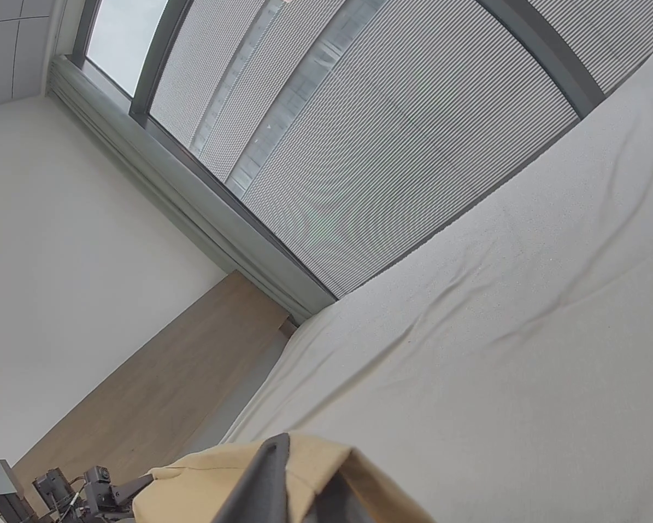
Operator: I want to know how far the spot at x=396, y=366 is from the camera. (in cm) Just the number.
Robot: 53.9
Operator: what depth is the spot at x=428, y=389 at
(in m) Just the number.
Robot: 0.418
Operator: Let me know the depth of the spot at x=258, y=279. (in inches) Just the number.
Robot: 56.4
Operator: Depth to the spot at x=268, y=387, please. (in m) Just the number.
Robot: 1.034
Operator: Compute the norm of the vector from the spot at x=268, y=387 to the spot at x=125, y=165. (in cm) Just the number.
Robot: 146.9
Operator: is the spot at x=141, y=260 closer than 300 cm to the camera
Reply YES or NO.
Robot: YES
